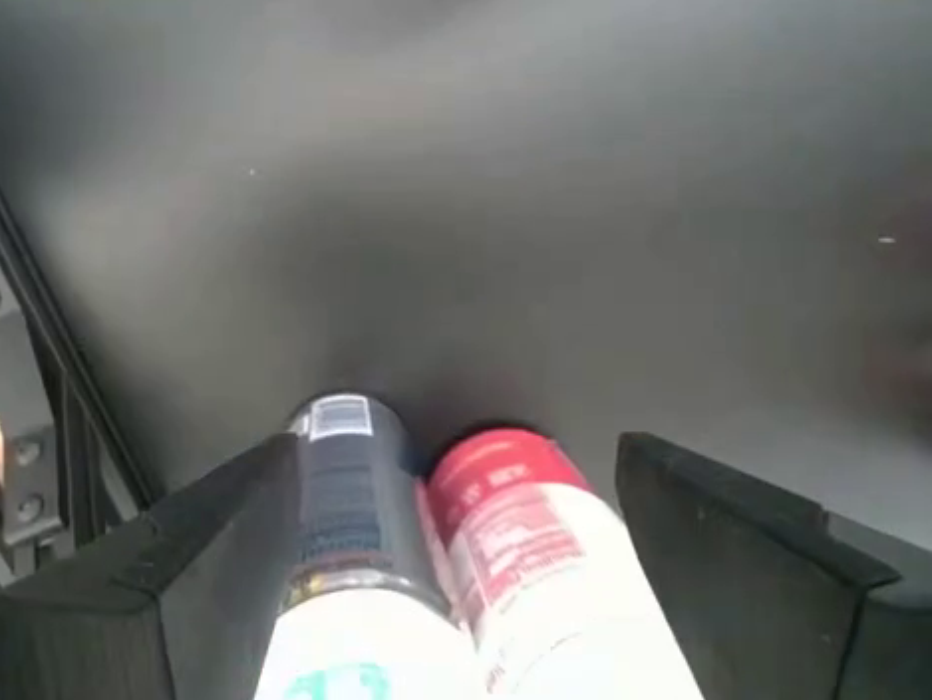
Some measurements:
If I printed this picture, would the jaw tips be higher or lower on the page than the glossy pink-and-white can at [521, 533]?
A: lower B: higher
B
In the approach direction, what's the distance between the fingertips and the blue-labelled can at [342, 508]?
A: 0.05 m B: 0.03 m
A
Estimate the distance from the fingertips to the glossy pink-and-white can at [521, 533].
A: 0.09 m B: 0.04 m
A
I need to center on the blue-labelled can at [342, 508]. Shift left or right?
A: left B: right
A
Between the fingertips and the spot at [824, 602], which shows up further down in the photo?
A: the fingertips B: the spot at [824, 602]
B
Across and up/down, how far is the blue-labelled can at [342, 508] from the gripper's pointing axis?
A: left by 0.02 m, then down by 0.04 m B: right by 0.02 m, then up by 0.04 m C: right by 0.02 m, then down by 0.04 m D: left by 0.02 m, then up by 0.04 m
A
